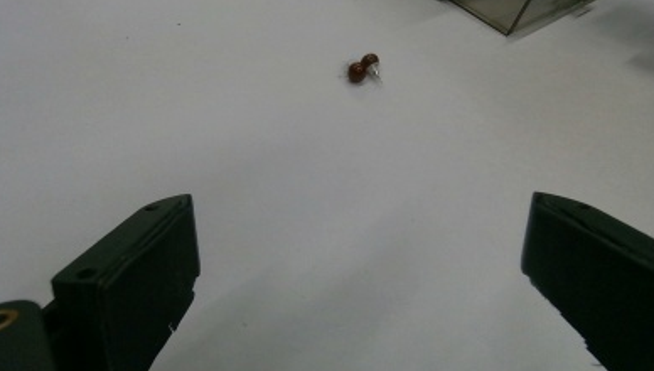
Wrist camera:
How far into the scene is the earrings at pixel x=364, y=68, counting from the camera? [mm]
212 mm
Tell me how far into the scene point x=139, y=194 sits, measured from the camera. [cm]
14.7 cm
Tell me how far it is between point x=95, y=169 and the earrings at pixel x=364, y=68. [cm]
14.7 cm
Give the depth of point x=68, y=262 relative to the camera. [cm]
12.6 cm
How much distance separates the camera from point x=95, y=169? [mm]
152 mm
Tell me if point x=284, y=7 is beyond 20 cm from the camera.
yes
